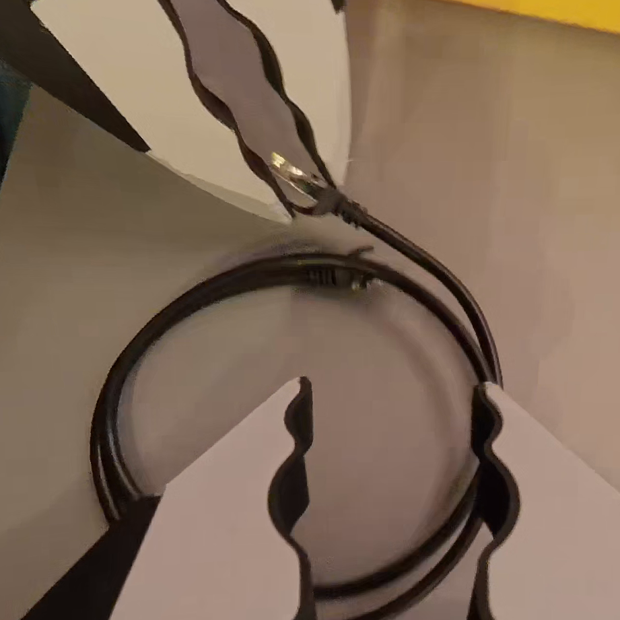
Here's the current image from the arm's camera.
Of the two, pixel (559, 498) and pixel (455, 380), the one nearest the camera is pixel (559, 498).
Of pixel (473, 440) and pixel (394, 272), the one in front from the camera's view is pixel (473, 440).
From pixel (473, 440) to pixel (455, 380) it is 0.100 m.
